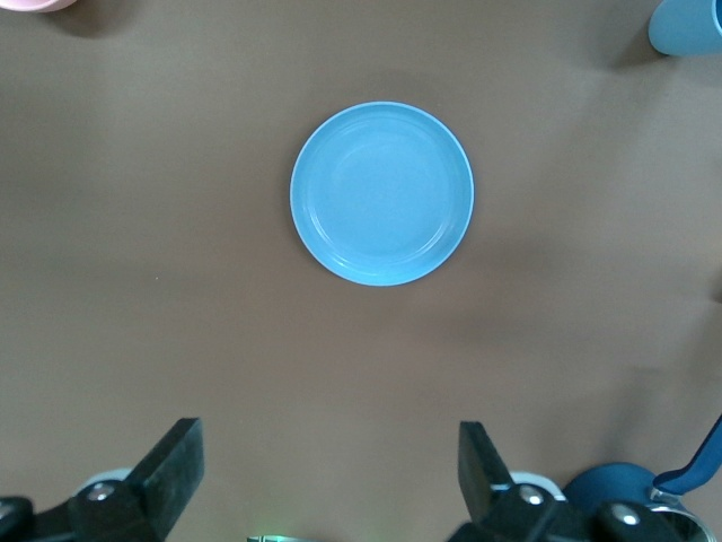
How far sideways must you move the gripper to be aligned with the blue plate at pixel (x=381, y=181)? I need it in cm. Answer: Probably 3.4 centimetres to the right.
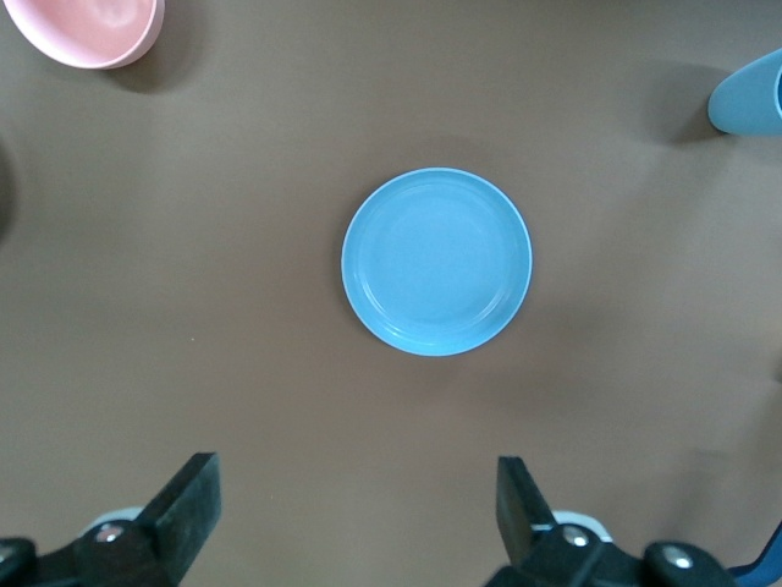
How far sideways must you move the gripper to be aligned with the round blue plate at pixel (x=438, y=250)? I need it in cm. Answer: Probably 6.1 centimetres to the right.
